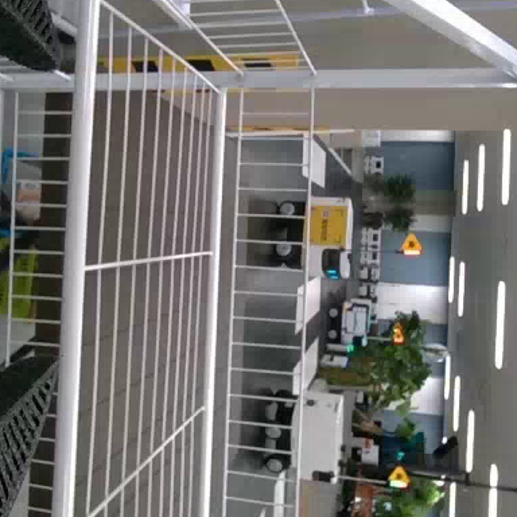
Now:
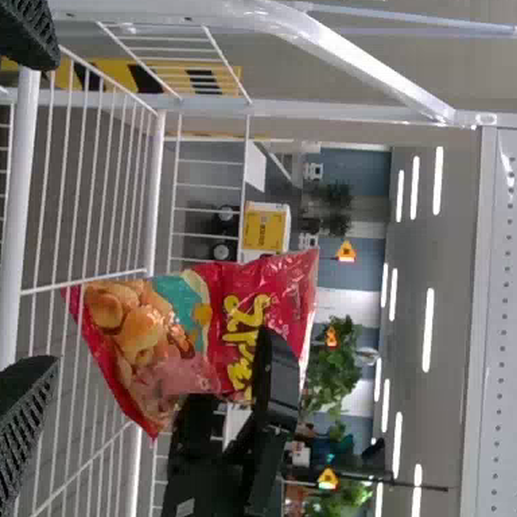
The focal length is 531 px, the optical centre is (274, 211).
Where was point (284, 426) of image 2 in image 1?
moved
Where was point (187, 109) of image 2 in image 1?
[250, 85]
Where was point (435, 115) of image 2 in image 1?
out of view
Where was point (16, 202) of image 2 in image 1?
[77, 172]
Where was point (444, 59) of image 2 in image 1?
[515, 33]
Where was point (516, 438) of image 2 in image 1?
out of view
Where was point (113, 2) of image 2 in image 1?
out of view
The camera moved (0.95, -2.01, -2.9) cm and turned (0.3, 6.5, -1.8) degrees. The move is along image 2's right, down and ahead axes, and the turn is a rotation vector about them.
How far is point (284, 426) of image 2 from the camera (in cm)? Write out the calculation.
Match in image 1: it moved, so can't triangulate
Estimated depth: about 33.6 cm
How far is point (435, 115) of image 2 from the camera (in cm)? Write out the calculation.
Match in image 1: out of view, so can't triangulate
Estimated depth: about 51.9 cm
